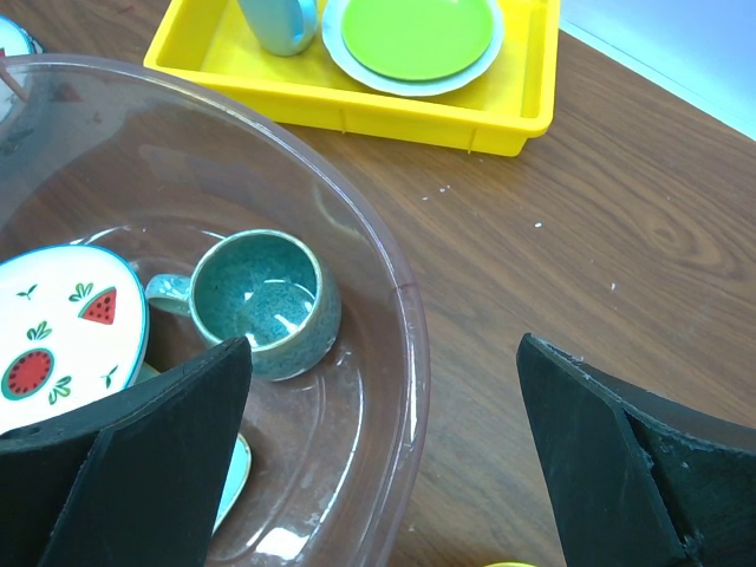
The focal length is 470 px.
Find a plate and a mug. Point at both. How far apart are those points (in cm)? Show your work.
Plate: at (418, 40), depth ≈ 45.9 cm
Mug: at (261, 288), depth ≈ 39.5 cm
Gap in the image plane ≈ 28.3 cm
Depth gap = 45.9 - 39.5 = 6.4 cm
Straight-line distance = sqrt(gap in the image plane^2 + depth gap^2) = sqrt(28.3^2 + 6.4^2) = 29.0 cm
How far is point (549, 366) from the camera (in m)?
0.121
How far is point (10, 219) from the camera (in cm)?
38.3
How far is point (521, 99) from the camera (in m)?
0.475
